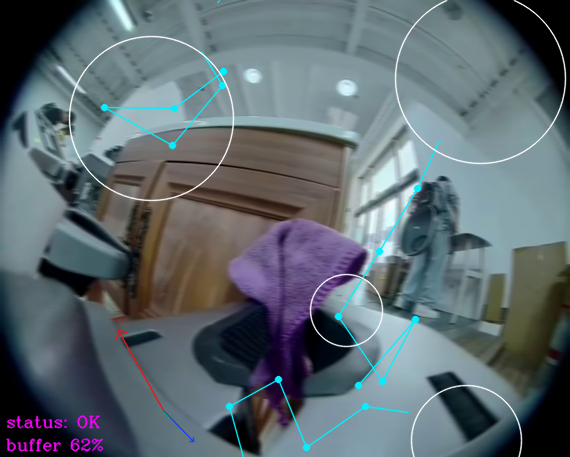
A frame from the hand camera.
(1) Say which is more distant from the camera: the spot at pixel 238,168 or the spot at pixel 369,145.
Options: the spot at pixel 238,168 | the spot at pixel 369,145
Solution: the spot at pixel 369,145
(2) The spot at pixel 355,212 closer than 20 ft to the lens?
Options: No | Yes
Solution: Yes
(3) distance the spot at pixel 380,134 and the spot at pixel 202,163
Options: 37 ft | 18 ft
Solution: 18 ft
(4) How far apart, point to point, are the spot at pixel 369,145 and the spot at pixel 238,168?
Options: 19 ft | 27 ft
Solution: 19 ft
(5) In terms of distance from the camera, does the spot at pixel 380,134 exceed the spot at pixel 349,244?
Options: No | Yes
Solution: Yes
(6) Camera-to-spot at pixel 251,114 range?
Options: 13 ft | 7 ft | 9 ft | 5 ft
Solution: 13 ft
